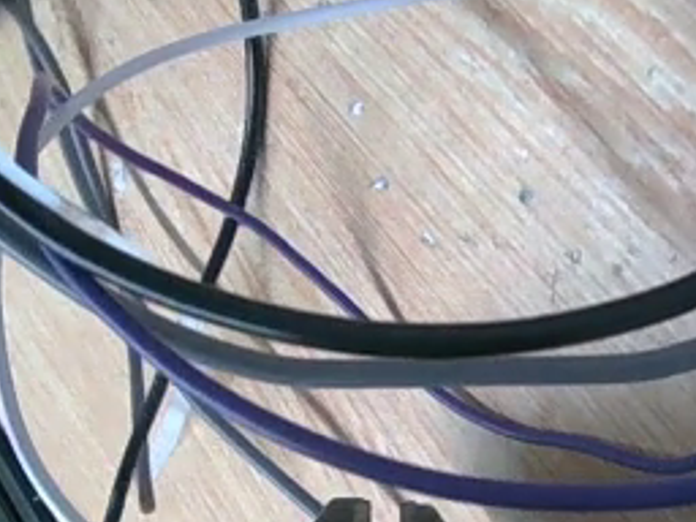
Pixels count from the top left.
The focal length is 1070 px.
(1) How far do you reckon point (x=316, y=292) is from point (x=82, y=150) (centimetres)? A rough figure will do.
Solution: 7 cm
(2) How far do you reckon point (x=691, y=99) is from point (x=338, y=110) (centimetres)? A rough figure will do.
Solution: 6 cm
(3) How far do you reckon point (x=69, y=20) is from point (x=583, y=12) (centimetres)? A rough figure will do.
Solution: 12 cm
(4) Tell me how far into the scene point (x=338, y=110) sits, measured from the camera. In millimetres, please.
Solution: 160 mm
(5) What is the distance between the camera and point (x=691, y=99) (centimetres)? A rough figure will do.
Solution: 11 cm
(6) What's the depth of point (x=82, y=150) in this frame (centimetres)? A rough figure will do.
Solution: 22 cm
